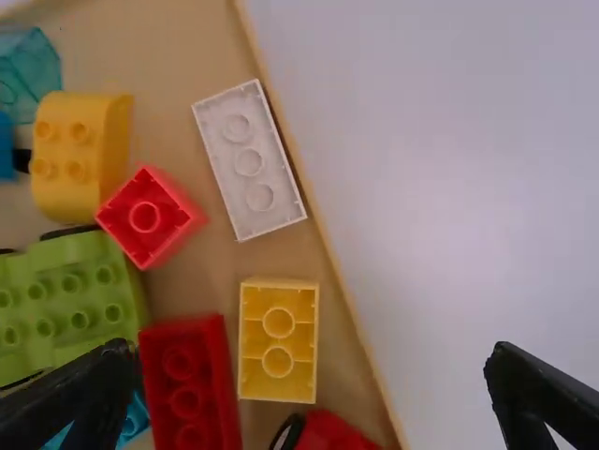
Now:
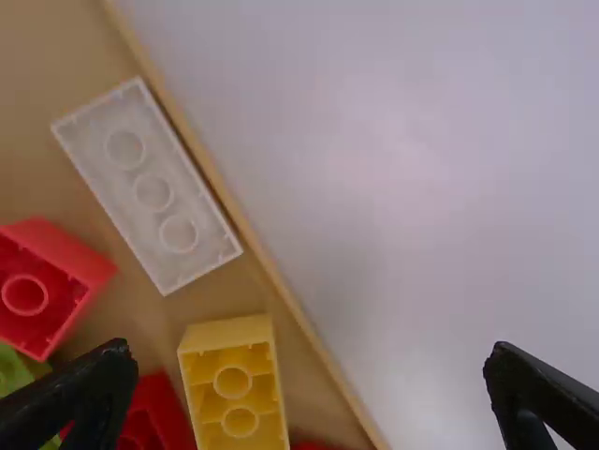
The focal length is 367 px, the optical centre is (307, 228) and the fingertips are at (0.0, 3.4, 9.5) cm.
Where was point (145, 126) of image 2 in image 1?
[254, 112]
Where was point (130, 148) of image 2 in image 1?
[241, 127]
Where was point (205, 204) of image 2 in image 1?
[285, 175]
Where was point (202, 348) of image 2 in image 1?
[260, 285]
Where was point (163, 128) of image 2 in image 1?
[266, 114]
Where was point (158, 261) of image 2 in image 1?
[241, 215]
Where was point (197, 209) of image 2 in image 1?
[278, 179]
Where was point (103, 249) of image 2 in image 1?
[203, 205]
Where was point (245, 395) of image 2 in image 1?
[287, 337]
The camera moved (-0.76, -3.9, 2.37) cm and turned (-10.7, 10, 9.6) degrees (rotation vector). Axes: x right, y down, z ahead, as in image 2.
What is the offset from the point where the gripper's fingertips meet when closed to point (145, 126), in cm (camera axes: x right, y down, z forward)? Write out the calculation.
In image 1: (254, 112)
Lens distortion: small
Corrected for the turn = (254, 112) rotated by (10.7, -10, -9.6) degrees = (151, 41)
Parallax in y = 41 - 126 = -85 px
Pixels from centre = 41 - 228 = -187 px
Depth = (focal length * move down - pixels from centre * move ahead) / parallax = (367 * (-3.9) - (-187) * 2.37) / (-85) = (-1431.3 - (-443.19)) / (-85) = -988.11 / (-85) = 11.6 cm
Right of the camera = (x - centre x) * depth / focal length = (145 - 307) * 11.6 / 367 = -5.1 cm
Down from the camera = (y - centre y) * depth / focal length = (126 - 228) * 11.6 / 367 = -3.2 cm
Offset = (right, down, depth) - fingertips = (-5.1, -3.2, 11.6) - (0.0, 3.4, 9.5) = (-5.1, -6.6, 2.1) cm
Between the fingers? no
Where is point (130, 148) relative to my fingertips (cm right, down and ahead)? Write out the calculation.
In image 1: (241, 127)
Lens distortion: small
Corrected for the turn = (241, 127) rotated by (10.7, -10, -9.6) degrees = (140, 61)
Parallax in y = 61 - 148 = -87 px
Pixels from centre = 61 - 228 = -167 px
Depth = (focal length * move down - pixels from centre * move ahead) / parallax = (367 * (-3.9) - (-167) * 2.37) / (-87) = (-1431.3 - (-395.79)) / (-87) = -1035.51 / (-87) = 11.9 cm
Right of the camera = (x - centre x) * depth / focal length = (130 - 307) * 11.9 / 367 = -5.7 cm
Down from the camera = (y - centre y) * depth / focal length = (148 - 228) * 11.9 / 367 = -2.6 cm
Offset = (right, down, depth) - fingertips = (-5.7, -2.6, 11.9) - (0.0, 3.4, 9.5) = (-5.7, -6.0, 2.4) cm
Between the fingers? no
